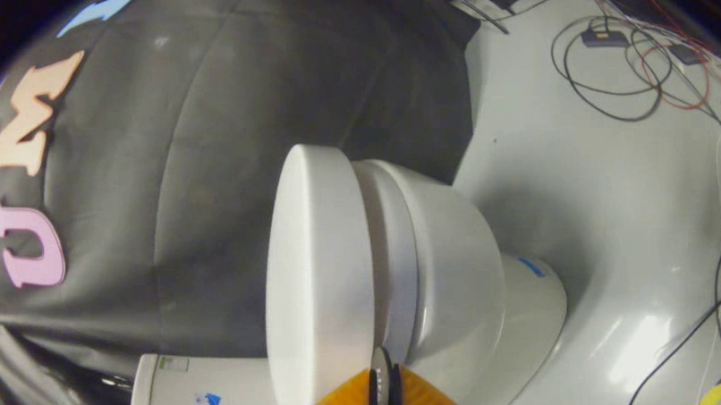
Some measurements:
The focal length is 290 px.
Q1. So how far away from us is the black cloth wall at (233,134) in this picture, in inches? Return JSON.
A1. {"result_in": 22.3}

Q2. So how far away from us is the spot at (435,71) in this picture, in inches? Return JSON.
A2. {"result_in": 26.4}

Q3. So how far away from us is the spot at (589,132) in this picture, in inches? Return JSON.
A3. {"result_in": 16.1}

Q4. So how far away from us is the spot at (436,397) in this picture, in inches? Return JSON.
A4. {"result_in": 3.5}

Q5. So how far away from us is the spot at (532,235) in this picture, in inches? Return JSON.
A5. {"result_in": 18.2}

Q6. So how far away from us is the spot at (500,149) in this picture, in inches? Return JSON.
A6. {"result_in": 24.0}

